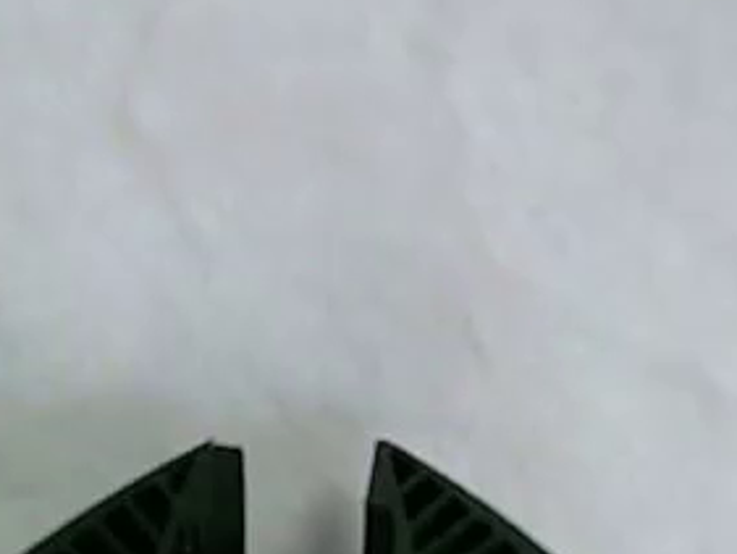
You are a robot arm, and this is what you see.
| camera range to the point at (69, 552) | 0.108 m. |
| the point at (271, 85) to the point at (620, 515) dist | 0.062 m. |
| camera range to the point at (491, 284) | 0.133 m. |
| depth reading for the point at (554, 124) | 0.133 m. |
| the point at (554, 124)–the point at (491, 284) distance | 0.019 m. |
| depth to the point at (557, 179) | 0.133 m. |
